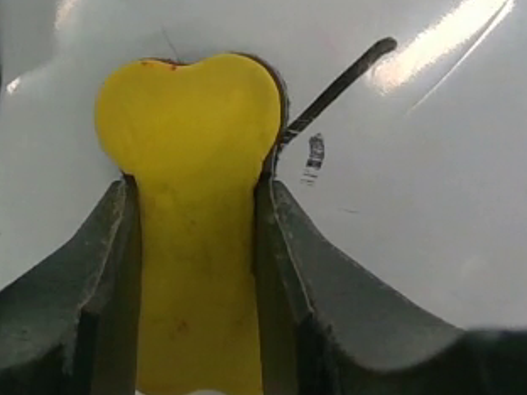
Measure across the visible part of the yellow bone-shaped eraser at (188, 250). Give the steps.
True size: about 6.6 cm
Edge pixels: (188, 66), (188, 392)
Size in the image = 392 - 66 = 326 px
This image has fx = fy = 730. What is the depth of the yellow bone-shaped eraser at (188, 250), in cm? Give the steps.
Distance = focal length * true size / size in the image = 730 * 6.6 / 326 = 14.8 cm
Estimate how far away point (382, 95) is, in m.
0.15
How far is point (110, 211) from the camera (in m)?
0.12
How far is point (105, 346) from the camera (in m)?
0.08
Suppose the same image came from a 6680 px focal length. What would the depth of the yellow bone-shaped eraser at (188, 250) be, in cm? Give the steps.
Distance = focal length * true size / size in the image = 6680 * 6.6 / 326 = 135.2 cm
